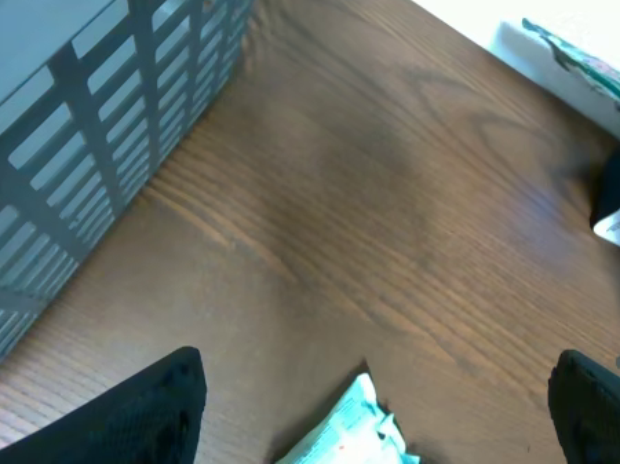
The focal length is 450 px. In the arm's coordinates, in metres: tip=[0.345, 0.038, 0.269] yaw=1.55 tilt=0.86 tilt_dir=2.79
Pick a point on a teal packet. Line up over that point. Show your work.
Teal packet: at (356, 438)
Where the gripper would land: (240, 374)
Error right in the image ~ 0.084 m
Error up in the image ~ -0.045 m
Image right, in the arm's axes = (cos(yaw), sin(yaw)) = (cos(1.55), sin(1.55)) = (0.021, 1.000)
Image up, in the arm's axes = (-sin(yaw), cos(yaw)) = (-1.000, 0.021)
Move = error right * image right + error up * image up = 0.084 * (0.021, 1.000) + (-0.045) * (-1.000, 0.021) = (0.047, 0.083) m
Goal = tip + move = (0.345, 0.038) + (0.047, 0.083) = (0.392, 0.121) m
Distance to move = sqrt(0.047**2 + 0.083**2) = 0.095 m
Lined up before moving (within 0.02 m)? 0.095 >= 0.02, so no
